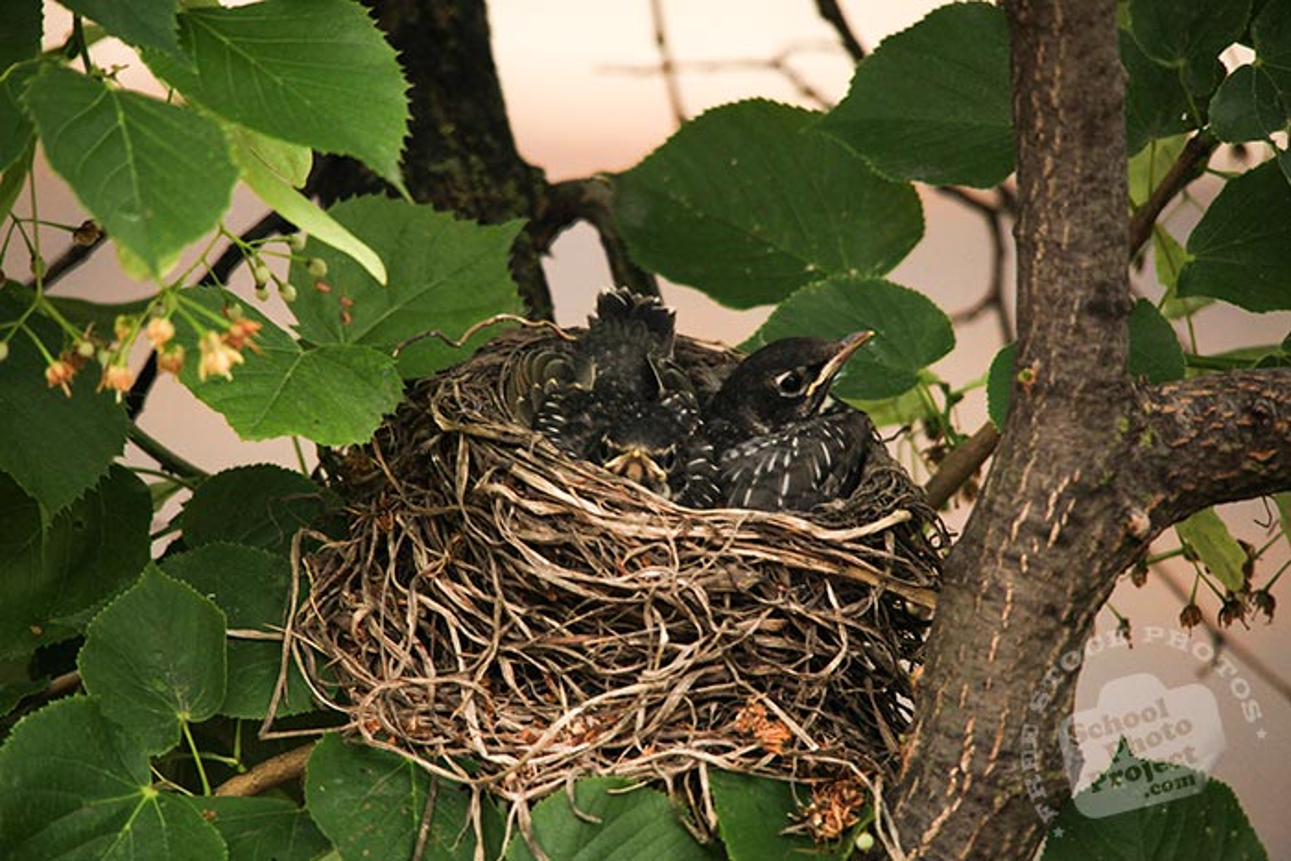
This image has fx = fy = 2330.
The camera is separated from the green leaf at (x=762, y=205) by 67.0 centimeters.
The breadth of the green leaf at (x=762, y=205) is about 5.9 centimeters.
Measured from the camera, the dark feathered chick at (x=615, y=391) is 67.1 centimeters away.
